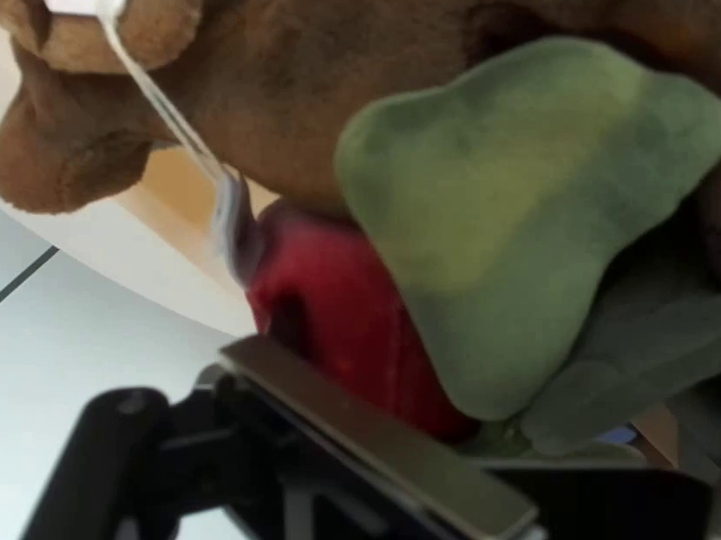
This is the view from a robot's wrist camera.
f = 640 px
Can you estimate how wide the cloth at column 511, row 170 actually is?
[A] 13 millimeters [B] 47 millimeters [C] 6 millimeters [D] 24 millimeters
B

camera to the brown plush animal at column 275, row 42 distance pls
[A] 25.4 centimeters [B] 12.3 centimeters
B

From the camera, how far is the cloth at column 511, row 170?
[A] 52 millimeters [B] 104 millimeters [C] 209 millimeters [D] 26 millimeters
B

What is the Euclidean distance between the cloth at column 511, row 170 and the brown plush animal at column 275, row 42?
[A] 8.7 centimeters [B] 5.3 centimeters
B

